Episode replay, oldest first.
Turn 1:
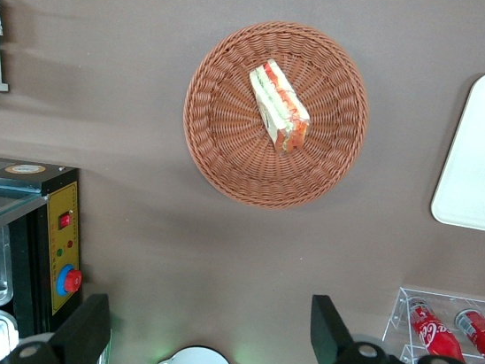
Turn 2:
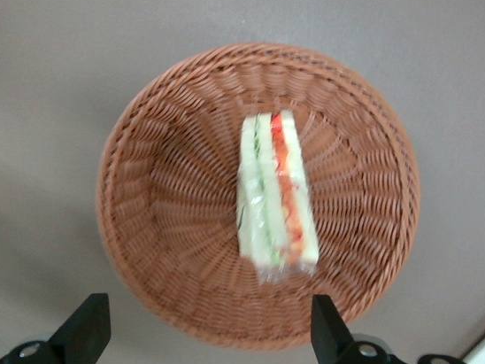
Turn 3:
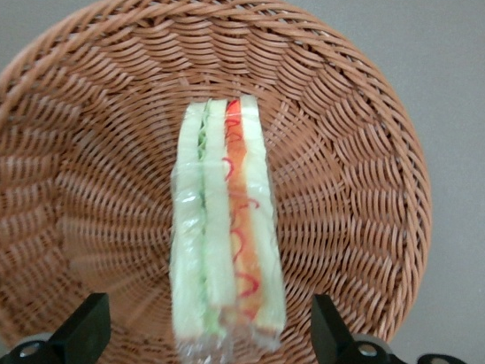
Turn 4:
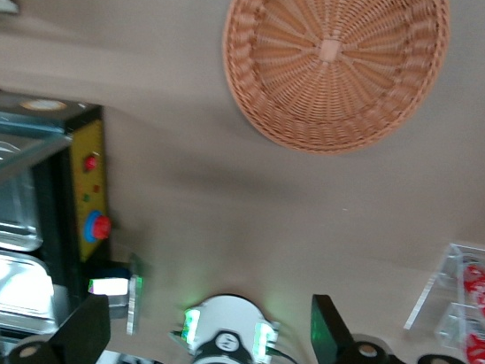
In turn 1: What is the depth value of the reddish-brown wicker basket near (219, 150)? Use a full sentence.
Looking through the camera, the reddish-brown wicker basket near (219, 150) is about 60.3 centimeters away.

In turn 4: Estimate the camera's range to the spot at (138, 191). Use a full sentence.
The camera is separated from the spot at (138, 191) by 64.1 centimeters.

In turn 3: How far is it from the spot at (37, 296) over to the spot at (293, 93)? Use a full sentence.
The distance separating the spot at (37, 296) and the spot at (293, 93) is roughly 22.6 centimeters.

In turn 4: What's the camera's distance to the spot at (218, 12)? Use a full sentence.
The estimated depth of the spot at (218, 12) from the camera is 50.6 centimeters.

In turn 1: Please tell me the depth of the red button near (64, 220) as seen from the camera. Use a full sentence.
Seen from the camera, the red button near (64, 220) lies at a depth of 61.0 centimeters.

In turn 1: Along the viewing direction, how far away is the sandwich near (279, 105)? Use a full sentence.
The distance between the camera and the sandwich near (279, 105) comes out to 49.3 centimeters.

